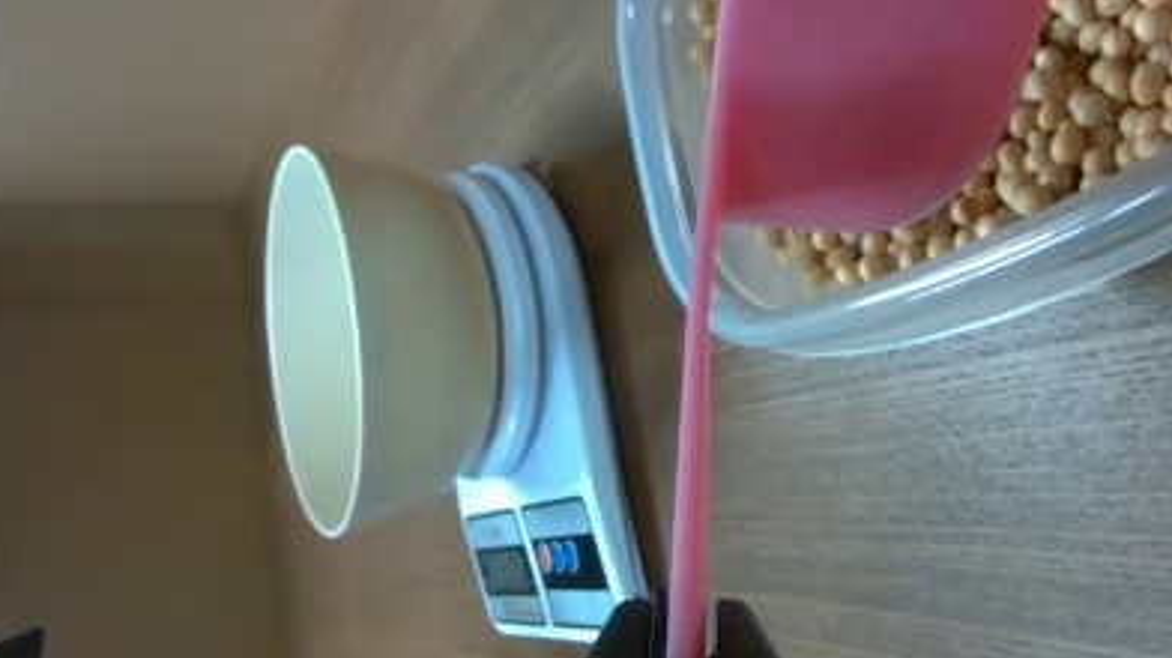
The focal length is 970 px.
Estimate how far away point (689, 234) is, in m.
0.225
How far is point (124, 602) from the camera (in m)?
1.029
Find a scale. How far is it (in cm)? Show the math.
Position in the image: (539, 486)
Opposite edges: (476, 169), (571, 641)
Span in pixels = sqrt((571 - 476)^2 + (641 - 169)^2) = 481 px
True span: about 21.0 cm
Distance from the camera = focal length * true span / span in pixels = 970 * 21.0 / 481 = 42.3 cm
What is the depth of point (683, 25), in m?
0.232
